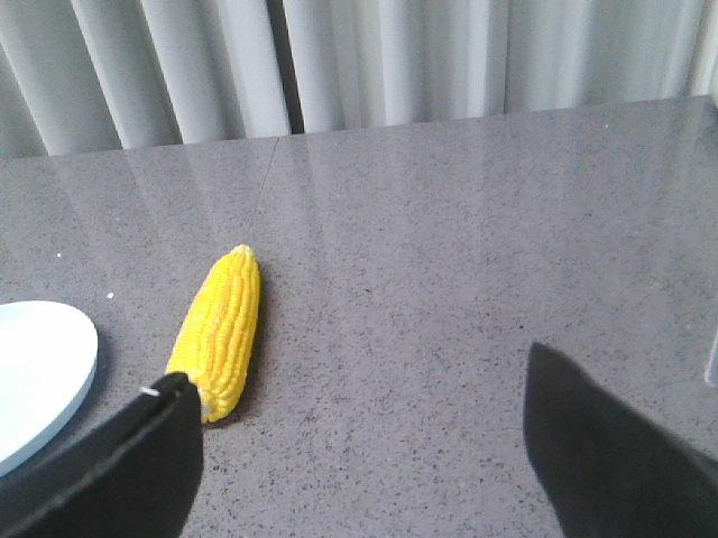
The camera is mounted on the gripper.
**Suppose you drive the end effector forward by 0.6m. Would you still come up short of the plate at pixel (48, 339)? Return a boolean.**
false

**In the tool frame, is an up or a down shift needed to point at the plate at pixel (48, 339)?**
down

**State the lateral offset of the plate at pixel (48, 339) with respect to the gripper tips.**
left: 0.249m

